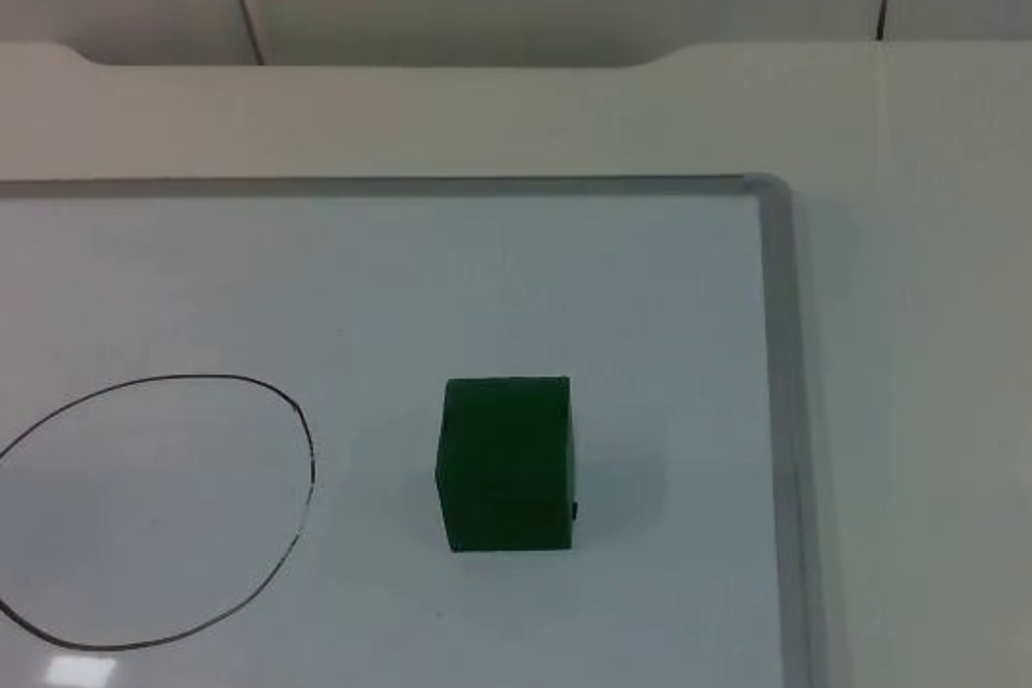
The green cube near (505, 462) and the circle near (143, 509) are 0.168 m apart.
Measured from the camera, the green cube near (505, 462) is 0.439 m away.
The width of the green cube near (505, 462) is 0.051 m.
